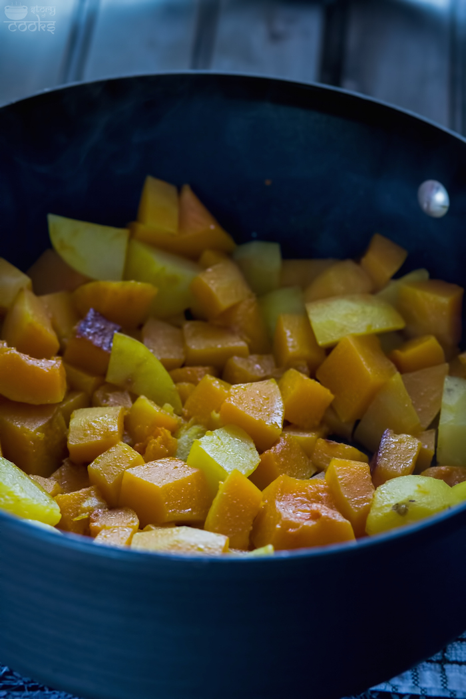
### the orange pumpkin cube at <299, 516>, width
3.6 cm

